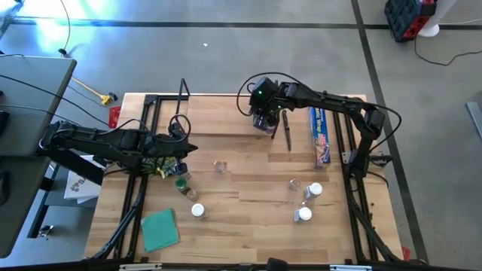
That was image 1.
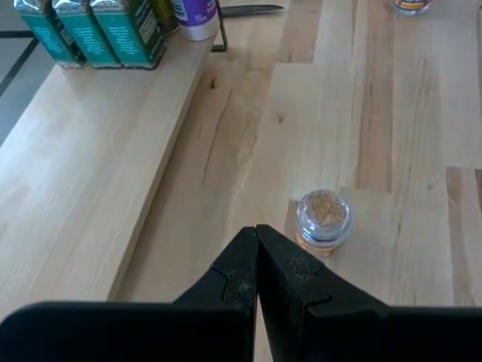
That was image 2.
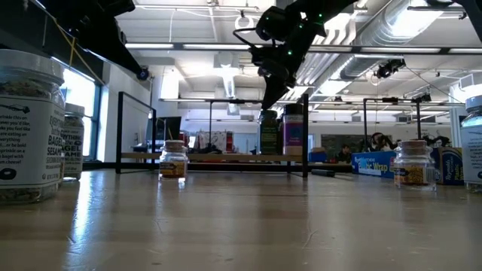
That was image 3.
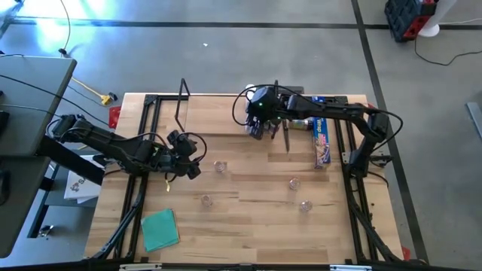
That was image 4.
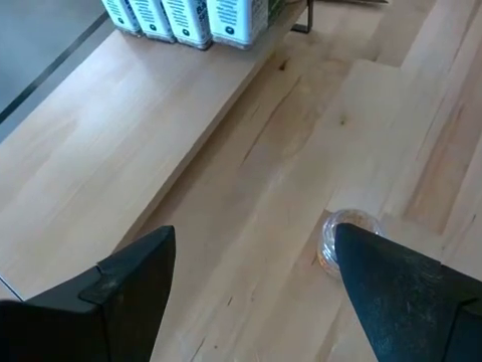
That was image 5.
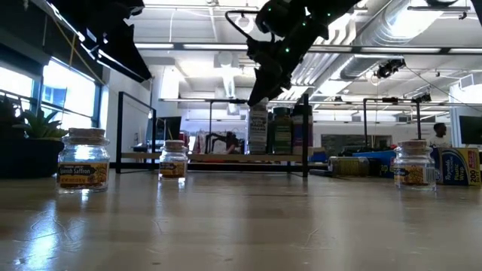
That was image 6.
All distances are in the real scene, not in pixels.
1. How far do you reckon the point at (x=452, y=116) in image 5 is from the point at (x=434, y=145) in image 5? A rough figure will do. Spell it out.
four centimetres
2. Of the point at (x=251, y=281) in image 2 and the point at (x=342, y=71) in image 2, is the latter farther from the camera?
yes
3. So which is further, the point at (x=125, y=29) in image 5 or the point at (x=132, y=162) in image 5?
the point at (x=125, y=29) in image 5
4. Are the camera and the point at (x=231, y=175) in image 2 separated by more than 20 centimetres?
yes
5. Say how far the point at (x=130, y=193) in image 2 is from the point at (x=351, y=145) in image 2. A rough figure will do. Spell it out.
twenty-two centimetres
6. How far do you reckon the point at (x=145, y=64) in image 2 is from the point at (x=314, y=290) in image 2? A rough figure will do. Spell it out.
thirty-four centimetres
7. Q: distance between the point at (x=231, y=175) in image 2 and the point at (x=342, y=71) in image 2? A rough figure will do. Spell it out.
eighteen centimetres
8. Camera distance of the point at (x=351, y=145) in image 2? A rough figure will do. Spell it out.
thirty-two centimetres
